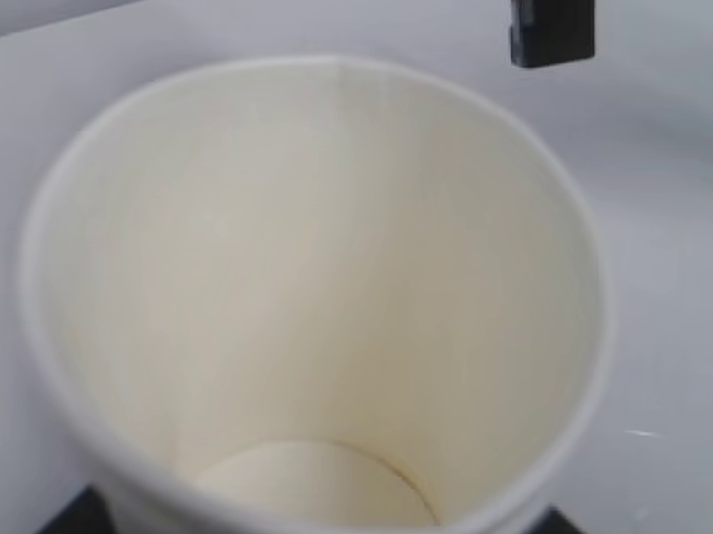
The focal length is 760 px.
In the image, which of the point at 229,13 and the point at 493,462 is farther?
the point at 229,13

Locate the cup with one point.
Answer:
[318,352]

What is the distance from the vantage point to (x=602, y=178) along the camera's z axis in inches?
13.11

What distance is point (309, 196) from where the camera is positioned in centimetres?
10.9

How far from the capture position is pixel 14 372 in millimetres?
220

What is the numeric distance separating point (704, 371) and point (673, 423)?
28 mm

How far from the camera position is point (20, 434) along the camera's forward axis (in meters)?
0.204

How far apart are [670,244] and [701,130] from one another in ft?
0.330

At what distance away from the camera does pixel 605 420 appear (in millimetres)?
229

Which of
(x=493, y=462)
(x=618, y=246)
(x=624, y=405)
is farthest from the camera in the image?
(x=618, y=246)

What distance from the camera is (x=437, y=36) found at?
0.421 m

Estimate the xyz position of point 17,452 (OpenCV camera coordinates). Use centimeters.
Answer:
(-9.1, 5.0, 19.9)

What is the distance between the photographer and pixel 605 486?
0.693ft

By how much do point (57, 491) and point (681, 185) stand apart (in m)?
0.271

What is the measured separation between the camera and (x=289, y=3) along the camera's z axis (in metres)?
0.429

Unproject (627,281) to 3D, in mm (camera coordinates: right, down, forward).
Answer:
(96, 5, 281)

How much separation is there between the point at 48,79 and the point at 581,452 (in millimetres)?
278

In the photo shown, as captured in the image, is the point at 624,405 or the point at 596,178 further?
the point at 596,178
